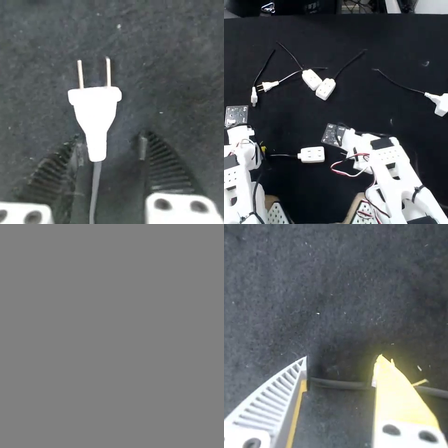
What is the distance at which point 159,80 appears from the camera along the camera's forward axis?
10.7 cm

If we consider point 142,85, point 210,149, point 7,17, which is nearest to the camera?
point 7,17

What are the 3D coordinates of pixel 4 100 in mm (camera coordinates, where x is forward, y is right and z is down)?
(100, -51, -5)

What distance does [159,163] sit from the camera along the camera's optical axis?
0.097 meters

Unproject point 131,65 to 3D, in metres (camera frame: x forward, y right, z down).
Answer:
(0.102, 0.010, -0.022)

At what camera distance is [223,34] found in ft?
0.336

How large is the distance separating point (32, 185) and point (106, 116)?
0.045 m

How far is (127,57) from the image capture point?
0.100 m

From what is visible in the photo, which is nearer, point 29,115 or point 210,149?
point 29,115

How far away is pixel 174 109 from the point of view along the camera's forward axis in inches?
4.52

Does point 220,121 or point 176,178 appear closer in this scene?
point 176,178

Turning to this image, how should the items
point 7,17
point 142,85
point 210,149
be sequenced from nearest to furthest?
point 7,17 < point 142,85 < point 210,149

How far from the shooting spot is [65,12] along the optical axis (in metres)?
0.089

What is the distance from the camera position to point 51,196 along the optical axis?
0.272ft

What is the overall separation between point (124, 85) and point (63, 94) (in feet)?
0.101

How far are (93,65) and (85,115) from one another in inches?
0.98

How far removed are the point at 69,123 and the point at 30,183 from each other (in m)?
0.034

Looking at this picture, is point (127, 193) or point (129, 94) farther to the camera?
point (127, 193)

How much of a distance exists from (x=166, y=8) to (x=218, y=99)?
0.056 meters

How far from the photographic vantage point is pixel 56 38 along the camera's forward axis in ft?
0.303

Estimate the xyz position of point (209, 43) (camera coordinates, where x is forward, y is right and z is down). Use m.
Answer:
(0.103, 0.047, -0.033)

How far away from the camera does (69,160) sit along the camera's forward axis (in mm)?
99

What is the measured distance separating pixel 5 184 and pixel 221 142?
12.7 cm
